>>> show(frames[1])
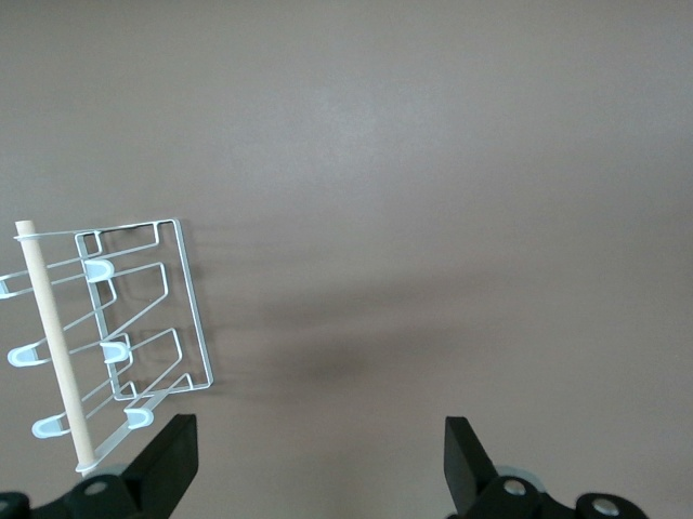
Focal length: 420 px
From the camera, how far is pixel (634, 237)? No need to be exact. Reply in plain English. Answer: In camera coordinates, pixel (634, 237) has a depth of 53 cm.
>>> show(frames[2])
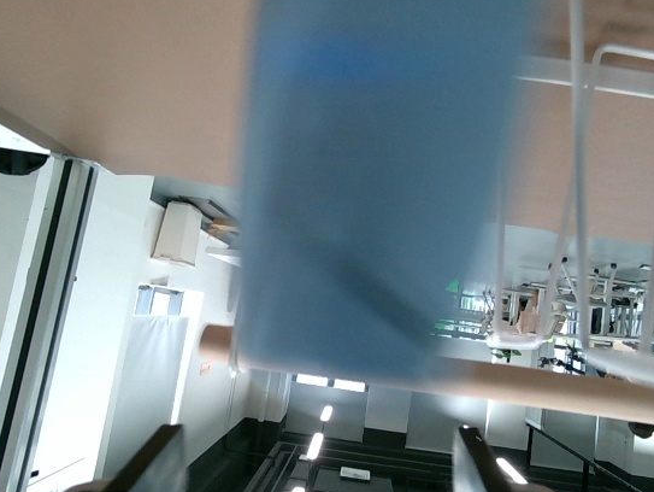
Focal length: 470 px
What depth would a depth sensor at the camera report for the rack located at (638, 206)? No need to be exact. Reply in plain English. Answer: The depth at the rack located at (638, 206) is 44 cm.
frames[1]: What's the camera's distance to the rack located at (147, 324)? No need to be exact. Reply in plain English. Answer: The rack located at (147, 324) sits 55 cm from the camera.
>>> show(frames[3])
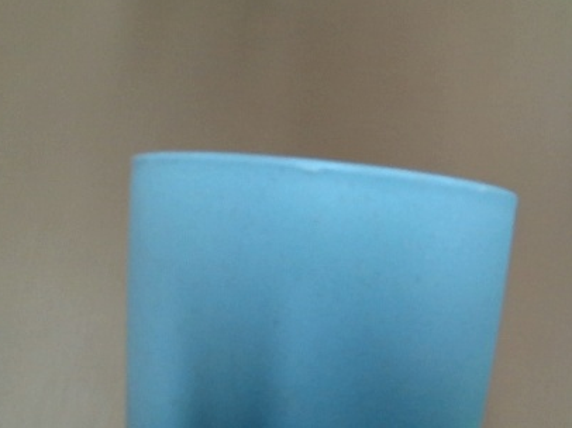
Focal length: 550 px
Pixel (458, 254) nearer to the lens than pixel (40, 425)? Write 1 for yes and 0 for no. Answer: 1
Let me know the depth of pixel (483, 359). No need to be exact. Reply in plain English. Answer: Relative to the camera, pixel (483, 359) sits at a depth of 10 cm.
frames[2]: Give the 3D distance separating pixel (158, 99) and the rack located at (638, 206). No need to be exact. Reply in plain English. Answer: The estimated distance from the rack located at (638, 206) to pixel (158, 99) is 45 cm.
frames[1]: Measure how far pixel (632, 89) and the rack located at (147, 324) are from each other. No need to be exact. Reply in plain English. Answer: Measured point to point, pixel (632, 89) and the rack located at (147, 324) are 68 cm apart.
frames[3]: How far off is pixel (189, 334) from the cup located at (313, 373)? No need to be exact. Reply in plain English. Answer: The distance separating the cup located at (313, 373) and pixel (189, 334) is roughly 2 cm.
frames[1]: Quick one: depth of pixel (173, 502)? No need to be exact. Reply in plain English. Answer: The camera's distance to pixel (173, 502) comes out to 13 cm.
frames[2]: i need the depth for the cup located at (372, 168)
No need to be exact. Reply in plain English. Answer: The cup located at (372, 168) lies at roughly 13 cm from the camera.
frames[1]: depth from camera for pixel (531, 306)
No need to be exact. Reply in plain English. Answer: The estimated depth of pixel (531, 306) from the camera is 54 cm.
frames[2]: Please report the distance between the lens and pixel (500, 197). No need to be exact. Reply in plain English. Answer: Along the camera's viewing axis, pixel (500, 197) is 13 cm out.
